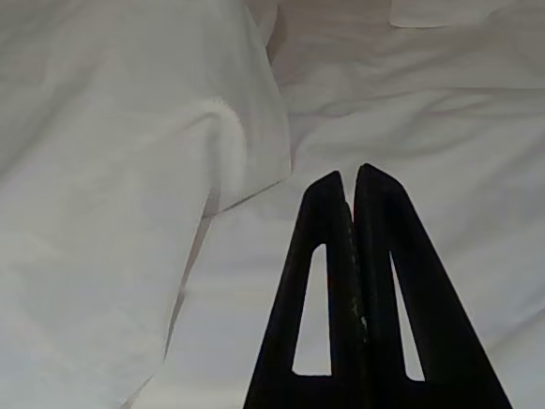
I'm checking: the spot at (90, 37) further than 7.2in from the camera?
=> Yes
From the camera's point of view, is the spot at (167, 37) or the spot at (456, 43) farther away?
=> spot at (456, 43)
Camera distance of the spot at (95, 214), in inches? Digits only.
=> 14.0
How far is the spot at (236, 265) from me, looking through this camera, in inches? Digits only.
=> 15.8
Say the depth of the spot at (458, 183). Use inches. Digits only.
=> 16.0
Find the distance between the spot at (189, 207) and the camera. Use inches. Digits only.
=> 14.5
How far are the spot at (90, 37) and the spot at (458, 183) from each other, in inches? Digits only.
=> 9.7
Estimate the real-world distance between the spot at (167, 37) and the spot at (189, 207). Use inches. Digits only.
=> 3.9
